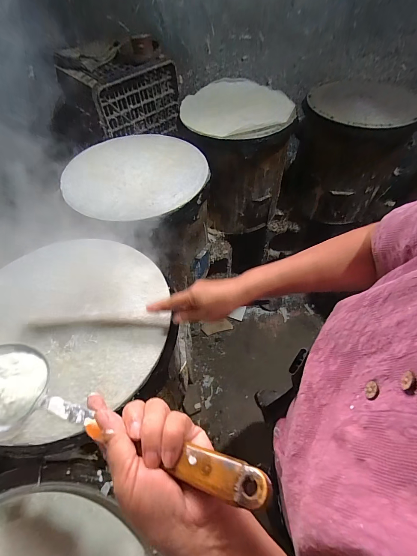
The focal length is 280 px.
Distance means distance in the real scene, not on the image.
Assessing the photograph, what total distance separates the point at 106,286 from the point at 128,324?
8.7 cm

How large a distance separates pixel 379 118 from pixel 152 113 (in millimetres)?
743

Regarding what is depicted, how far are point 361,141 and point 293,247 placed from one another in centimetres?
53.4

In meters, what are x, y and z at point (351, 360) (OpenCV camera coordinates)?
(0.141, 0.082, 0.273)

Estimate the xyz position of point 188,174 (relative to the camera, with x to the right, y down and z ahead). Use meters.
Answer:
(-0.051, -0.262, 0.704)

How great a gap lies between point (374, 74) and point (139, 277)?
1.39 m

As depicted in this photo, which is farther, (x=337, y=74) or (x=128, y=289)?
(x=337, y=74)

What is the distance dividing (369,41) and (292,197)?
709 millimetres

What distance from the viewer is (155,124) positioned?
3.379ft

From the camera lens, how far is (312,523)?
20.7 cm

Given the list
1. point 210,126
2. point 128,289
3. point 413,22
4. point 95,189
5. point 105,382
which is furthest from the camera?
point 413,22

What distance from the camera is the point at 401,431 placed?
18.9cm

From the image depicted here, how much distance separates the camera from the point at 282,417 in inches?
15.65

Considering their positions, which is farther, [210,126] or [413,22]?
[413,22]

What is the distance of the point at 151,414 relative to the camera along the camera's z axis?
0.22 meters

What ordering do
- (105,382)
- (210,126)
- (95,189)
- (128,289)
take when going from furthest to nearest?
(210,126) → (95,189) → (128,289) → (105,382)

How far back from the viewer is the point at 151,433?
0.681ft

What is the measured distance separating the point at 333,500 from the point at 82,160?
0.81m

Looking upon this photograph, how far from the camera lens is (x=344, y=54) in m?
1.15

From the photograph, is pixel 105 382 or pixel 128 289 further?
pixel 128 289

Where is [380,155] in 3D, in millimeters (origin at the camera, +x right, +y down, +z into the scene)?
(555, -396, 898)

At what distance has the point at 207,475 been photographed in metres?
0.19

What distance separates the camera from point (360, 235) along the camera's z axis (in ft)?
1.25
